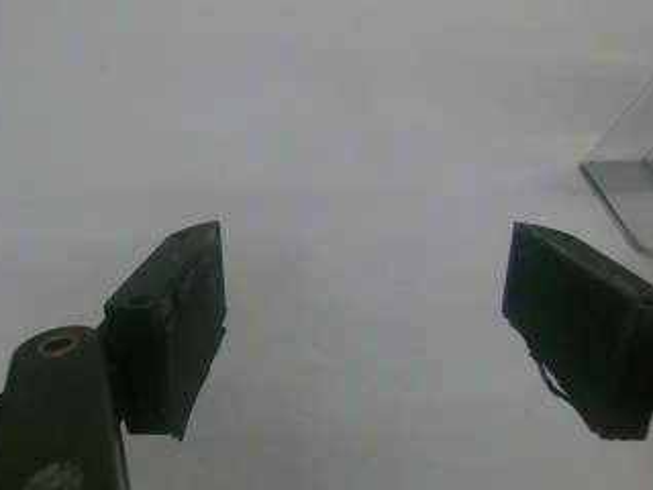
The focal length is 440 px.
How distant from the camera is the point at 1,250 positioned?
0.149 m

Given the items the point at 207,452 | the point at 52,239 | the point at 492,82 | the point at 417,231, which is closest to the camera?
the point at 207,452

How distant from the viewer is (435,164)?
0.214 metres

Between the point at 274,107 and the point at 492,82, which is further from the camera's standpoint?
the point at 492,82

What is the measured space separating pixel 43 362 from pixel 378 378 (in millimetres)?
106

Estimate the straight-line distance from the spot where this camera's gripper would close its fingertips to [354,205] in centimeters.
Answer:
8.0

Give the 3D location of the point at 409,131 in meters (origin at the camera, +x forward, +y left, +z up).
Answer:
(0.224, -0.042, 0.057)

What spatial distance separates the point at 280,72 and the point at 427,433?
187mm

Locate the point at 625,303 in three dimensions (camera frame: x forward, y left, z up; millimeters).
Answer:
(72, -48, -9)

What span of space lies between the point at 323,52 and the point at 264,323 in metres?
0.171

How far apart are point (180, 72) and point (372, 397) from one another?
0.179m

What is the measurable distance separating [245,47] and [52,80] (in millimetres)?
97

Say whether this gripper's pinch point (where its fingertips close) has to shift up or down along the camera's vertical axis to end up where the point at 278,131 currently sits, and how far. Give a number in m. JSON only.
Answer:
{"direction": "up", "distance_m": 0.055}

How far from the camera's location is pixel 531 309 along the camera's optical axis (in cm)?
9.4

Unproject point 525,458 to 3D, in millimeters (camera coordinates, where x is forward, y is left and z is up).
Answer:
(139, -62, -67)

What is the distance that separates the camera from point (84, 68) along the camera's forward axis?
21.0cm

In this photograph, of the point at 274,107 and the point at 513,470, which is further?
the point at 274,107

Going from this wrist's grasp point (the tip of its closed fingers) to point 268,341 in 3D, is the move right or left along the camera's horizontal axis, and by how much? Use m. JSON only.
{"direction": "left", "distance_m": 0.028}

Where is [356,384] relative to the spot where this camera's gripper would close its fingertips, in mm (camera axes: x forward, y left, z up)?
(32, -1, -43)

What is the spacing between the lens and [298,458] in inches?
5.02

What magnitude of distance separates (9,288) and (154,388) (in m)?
0.108

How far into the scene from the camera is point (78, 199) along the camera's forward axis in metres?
0.167

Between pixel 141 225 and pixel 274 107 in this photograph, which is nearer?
pixel 141 225

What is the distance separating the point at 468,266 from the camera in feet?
0.593

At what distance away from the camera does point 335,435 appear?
0.437ft

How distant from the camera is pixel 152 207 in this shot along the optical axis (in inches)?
6.71

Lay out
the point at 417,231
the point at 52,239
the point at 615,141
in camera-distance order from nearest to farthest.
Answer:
the point at 52,239 → the point at 417,231 → the point at 615,141
